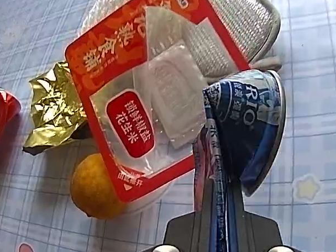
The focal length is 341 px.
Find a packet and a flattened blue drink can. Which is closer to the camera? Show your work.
Packet: at (142, 87), depth ≈ 24.7 cm
Flattened blue drink can: at (245, 132), depth ≈ 10.6 cm
Comparison: 10.6 < 24.7
Answer: flattened blue drink can
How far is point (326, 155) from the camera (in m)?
0.228
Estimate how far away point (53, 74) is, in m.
0.364
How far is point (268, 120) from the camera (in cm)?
10.8
